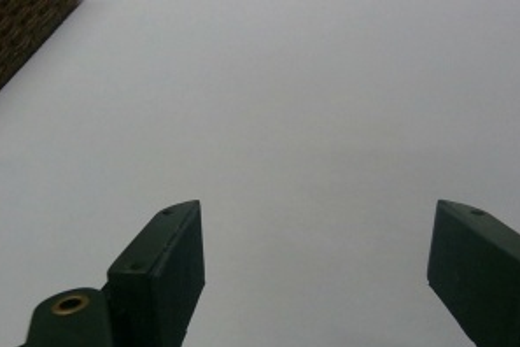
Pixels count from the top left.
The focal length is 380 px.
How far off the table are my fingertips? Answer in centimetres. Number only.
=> 7.1
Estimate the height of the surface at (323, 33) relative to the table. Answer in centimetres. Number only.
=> 0.0
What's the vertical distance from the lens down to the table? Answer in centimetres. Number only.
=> 16.8
